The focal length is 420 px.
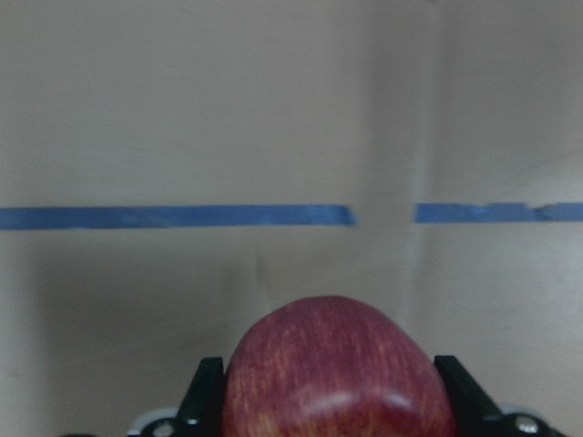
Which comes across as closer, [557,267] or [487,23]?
[487,23]

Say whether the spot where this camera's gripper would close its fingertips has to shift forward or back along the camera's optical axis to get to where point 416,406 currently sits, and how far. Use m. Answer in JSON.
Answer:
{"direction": "back", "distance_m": 0.022}

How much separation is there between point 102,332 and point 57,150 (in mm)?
80

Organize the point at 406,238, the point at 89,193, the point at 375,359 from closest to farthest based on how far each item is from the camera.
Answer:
the point at 375,359 < the point at 89,193 < the point at 406,238

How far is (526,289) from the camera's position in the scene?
211 millimetres

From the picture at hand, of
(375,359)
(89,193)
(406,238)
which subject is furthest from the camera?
(406,238)

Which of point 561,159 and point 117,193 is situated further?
point 561,159

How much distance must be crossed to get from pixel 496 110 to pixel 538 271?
0.083 metres

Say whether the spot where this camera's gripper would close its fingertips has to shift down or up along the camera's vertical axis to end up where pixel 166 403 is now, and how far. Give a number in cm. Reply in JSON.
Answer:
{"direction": "down", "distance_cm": 2.8}

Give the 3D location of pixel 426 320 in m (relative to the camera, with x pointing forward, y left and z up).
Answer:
(0.206, -0.065, -0.049)

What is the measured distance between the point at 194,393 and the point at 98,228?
0.089 m

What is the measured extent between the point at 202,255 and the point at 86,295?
0.171ft

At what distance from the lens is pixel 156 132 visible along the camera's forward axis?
175 mm

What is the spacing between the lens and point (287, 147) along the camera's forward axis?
183 mm

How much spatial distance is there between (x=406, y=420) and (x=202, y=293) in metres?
0.099

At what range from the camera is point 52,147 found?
0.170 m

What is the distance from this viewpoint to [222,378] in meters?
0.144

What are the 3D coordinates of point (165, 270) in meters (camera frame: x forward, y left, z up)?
(0.185, 0.056, -0.022)

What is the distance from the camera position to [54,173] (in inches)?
6.77

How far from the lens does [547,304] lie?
0.214 metres

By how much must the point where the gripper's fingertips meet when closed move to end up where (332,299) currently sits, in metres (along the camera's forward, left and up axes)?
(0.009, -0.003, 0.026)

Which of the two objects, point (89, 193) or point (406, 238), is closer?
point (89, 193)

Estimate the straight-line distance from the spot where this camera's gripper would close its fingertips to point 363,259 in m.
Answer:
0.057

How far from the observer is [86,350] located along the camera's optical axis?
187 millimetres

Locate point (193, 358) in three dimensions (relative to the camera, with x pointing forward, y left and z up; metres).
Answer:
(0.194, 0.046, -0.063)

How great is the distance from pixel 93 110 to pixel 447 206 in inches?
6.28

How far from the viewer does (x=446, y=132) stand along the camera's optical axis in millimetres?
191
